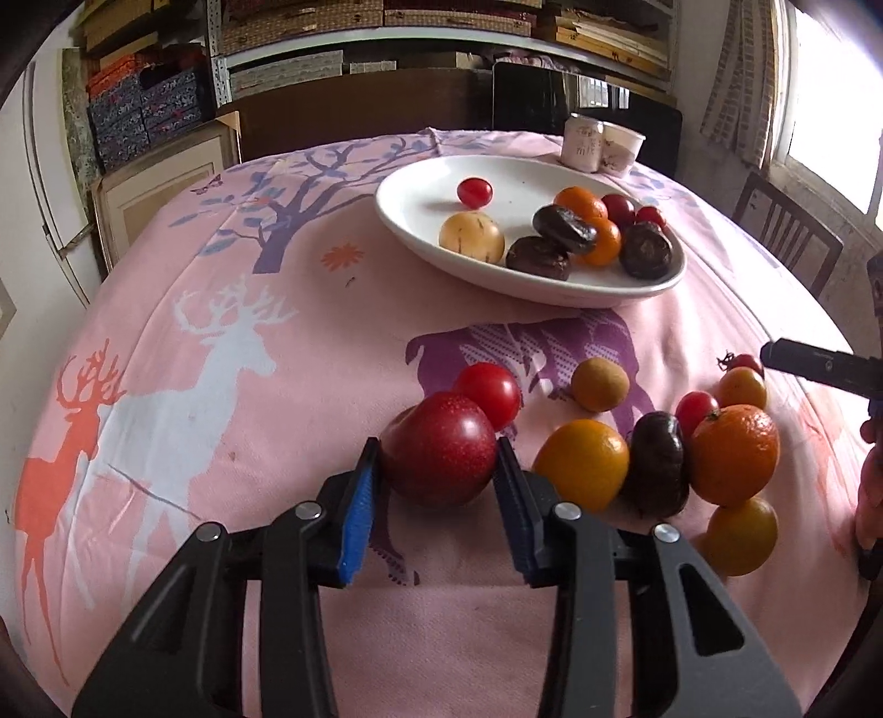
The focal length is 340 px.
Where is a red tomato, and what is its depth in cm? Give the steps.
Position in the image: (489, 389)
Endpoints: (465, 368), (517, 414)
Size in the image = √((517 − 465)² + (414 − 368)²) = 69 px
True size ≈ 2.9 cm
Distance from the camera = focal length × true size / size in the image = 340 × 2.9 / 69 = 14.3 cm
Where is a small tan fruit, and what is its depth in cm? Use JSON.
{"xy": [598, 383], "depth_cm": 14.1}
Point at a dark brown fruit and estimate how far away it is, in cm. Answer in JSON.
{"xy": [659, 458], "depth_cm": 10.2}
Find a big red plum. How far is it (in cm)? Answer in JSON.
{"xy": [441, 458], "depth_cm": 9.6}
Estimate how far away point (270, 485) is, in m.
0.125
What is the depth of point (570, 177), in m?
0.310
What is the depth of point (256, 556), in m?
0.063
